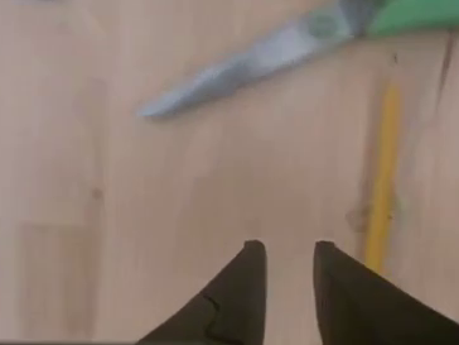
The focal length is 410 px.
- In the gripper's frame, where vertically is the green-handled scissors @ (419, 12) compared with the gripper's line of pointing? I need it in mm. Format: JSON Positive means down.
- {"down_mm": -69}
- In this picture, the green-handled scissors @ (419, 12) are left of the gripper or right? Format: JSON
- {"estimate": "right"}
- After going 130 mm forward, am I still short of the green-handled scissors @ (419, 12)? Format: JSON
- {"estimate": false}
